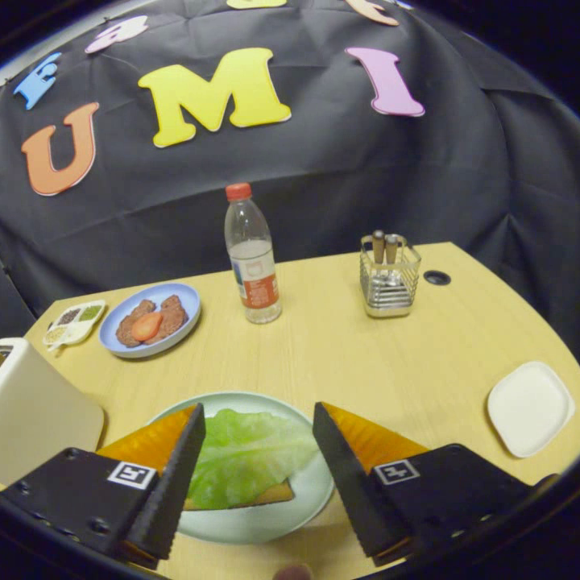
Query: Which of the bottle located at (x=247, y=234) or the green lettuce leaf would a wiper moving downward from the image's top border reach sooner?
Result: the bottle
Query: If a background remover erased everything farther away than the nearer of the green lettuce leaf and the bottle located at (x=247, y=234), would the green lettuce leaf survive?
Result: yes
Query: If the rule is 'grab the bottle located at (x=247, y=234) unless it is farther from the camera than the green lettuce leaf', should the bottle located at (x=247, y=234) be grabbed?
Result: no
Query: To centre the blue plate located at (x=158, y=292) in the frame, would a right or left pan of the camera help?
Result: left
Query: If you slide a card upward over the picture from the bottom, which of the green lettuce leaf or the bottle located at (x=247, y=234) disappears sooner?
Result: the green lettuce leaf
